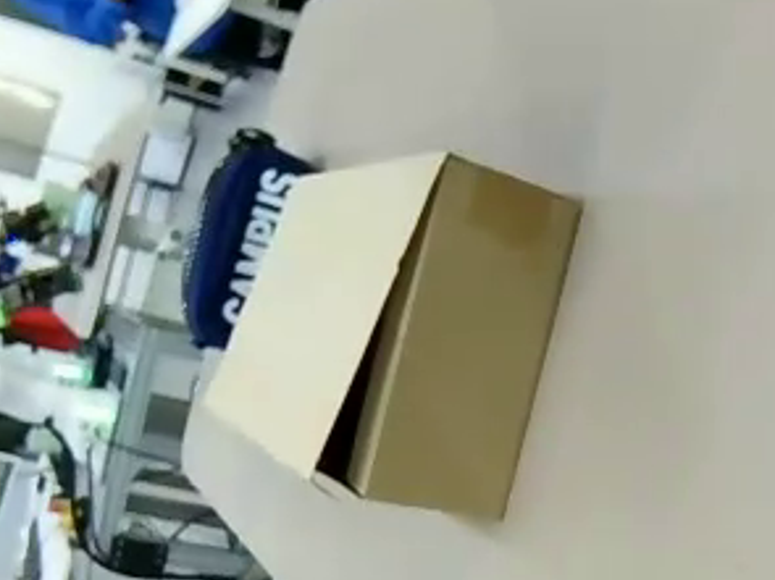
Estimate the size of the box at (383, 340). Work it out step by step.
True size ≈ 18.2 cm
Edges: (345, 490), (431, 154)
Size in the image = √((431 − 345)² + (490 − 154)²) = 347 px
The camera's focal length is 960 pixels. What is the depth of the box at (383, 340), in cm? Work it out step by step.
Depth = focal length × true size ÷ size in the image = 960 × 18.2 ÷ 347 = 50.4 cm
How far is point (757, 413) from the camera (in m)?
0.380
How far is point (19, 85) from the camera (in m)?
5.492
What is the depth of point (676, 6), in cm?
48.5
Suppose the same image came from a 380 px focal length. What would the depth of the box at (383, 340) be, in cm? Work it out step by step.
Depth = focal length × true size ÷ size in the image = 380 × 18.2 ÷ 347 = 19.9 cm
